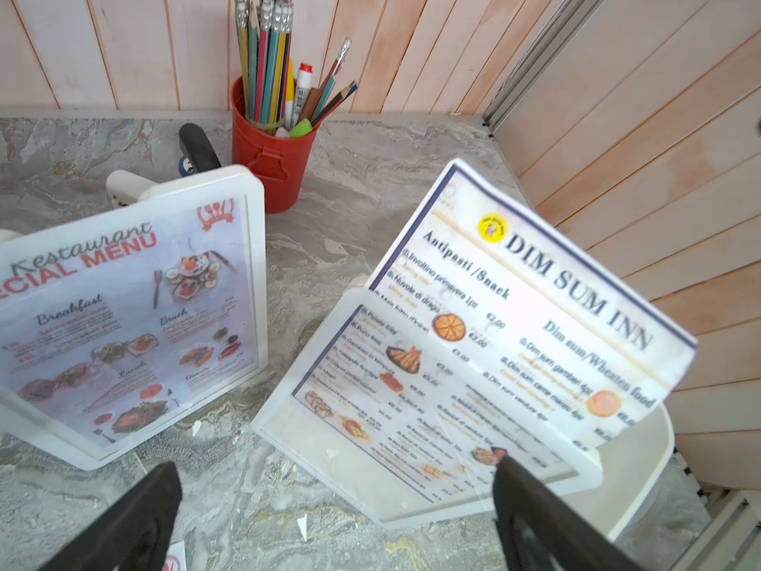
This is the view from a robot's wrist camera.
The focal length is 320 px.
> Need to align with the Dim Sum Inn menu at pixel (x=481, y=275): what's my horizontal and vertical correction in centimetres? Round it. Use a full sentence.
Aiming the tool tip at the Dim Sum Inn menu at pixel (x=481, y=275) without moving forward requires 7 centimetres right and 3 centimetres up.
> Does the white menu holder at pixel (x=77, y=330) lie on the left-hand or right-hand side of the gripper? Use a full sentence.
Aligning the TCP with the white menu holder at pixel (x=77, y=330) requires a shift to the left.
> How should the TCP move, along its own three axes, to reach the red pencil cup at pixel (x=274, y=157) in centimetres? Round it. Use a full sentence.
Using the gripper's own axes, the move from the fingertips to the red pencil cup at pixel (x=274, y=157) is 6 centimetres left, 5 centimetres up and 29 centimetres forward.
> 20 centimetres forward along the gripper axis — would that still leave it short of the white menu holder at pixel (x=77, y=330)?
no
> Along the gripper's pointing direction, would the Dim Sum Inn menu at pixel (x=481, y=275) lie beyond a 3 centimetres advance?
yes
